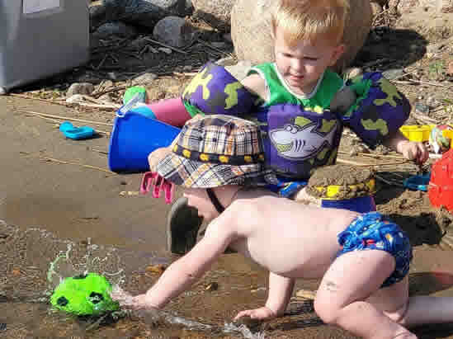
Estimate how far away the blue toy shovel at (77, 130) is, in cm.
516.8
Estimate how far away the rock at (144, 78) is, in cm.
646.5
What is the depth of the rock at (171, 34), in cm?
736.7
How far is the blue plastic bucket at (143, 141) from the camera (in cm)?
349.6
